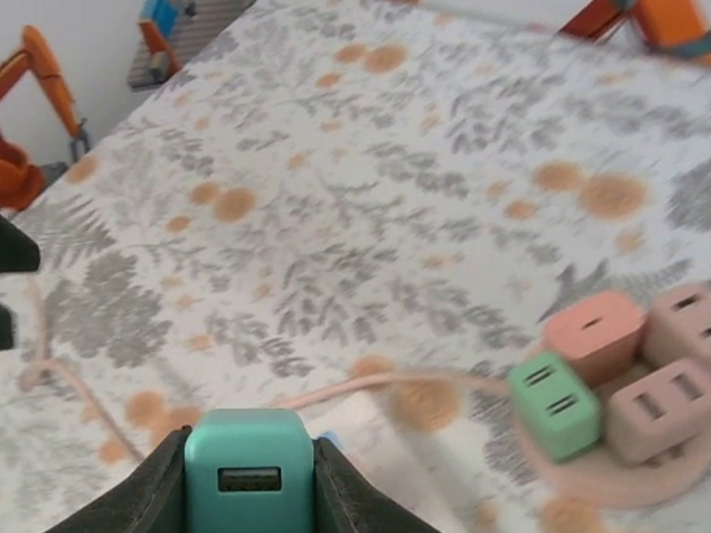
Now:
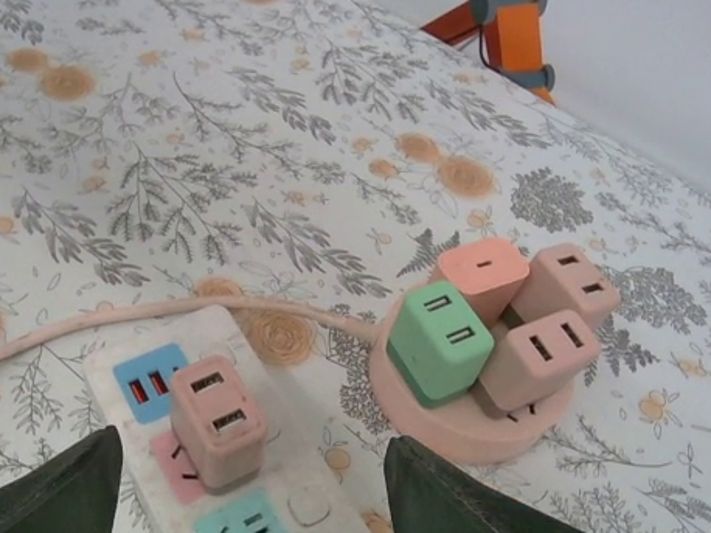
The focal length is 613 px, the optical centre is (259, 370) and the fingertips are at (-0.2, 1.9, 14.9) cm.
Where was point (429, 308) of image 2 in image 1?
[530, 382]
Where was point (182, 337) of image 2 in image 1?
[335, 425]
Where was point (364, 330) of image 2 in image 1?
[504, 385]
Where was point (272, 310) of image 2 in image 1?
[416, 380]
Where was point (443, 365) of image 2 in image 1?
[550, 433]
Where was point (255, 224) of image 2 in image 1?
[398, 298]
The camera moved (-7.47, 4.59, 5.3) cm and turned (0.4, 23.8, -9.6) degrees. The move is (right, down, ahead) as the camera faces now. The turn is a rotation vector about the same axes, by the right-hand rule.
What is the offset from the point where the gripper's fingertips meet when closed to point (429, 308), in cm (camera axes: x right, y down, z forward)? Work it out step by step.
In image 1: (530, 382)
Lens distortion: small
Without the rotation = (530, 382) rotated by (-0.4, -23.8, 9.6) degrees = (255, 406)
Disparity in x = 255 - 429 = -174 px
Pixels from centre = 255 - 259 = -4 px
Depth = (focal length * move right - pixels from centre * move ahead) / disparity = (613 * (-7.47) - (-4) * 5.3) / (-174) = (-4579.11 - (-21.2)) / (-174) = -4557.91 / (-174) = 26.2 cm
Right of the camera = (x - centre x) * depth / focal length = (429 - 259) * 26.2 / 613 = 7.3 cm
Down from the camera = (y - centre y) * depth / focal length = (308 - 370) * 26.2 / 613 = -2.6 cm
From the fingertips = (right, down, depth) - fingertips = (7.3, -2.6, 26.2) - (-0.2, 1.9, 14.9) = (7.5, -4.5, 11.3) cm
Between the fingers? no
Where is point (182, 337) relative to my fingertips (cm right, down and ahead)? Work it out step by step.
In image 1: (335, 425)
Lens distortion: small
Without the rotation = (335, 425) rotated by (-0.4, -23.8, 9.6) degrees = (65, 422)
Disparity in x = 65 - 182 = -117 px
Pixels from centre = 65 - 259 = -194 px
Depth = (focal length * move right - pixels from centre * move ahead) / disparity = (613 * (-7.47) - (-194) * 5.3) / (-117) = (-4579.11 - (-1028.2)) / (-117) = -3550.91 / (-117) = 30.3 cm
Right of the camera = (x - centre x) * depth / focal length = (182 - 259) * 30.3 / 613 = -3.8 cm
Down from the camera = (y - centre y) * depth / focal length = (337 - 370) * 30.3 / 613 = -1.6 cm
From the fingertips = (right, down, depth) - fingertips = (-3.8, -1.6, 30.3) - (-0.2, 1.9, 14.9) = (-3.6, -3.5, 15.4) cm
Between the fingers? no
